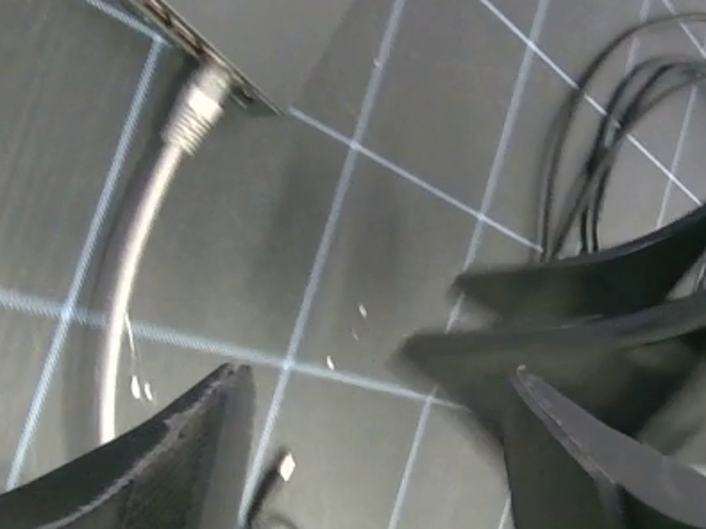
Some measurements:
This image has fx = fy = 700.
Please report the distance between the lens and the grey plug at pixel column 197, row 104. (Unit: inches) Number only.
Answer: 10.5
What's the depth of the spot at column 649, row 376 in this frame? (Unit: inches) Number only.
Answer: 8.0
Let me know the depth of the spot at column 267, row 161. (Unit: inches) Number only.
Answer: 12.1
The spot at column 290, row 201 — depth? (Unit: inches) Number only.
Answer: 12.5
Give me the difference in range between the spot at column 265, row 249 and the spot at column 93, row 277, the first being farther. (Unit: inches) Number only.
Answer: 1.9
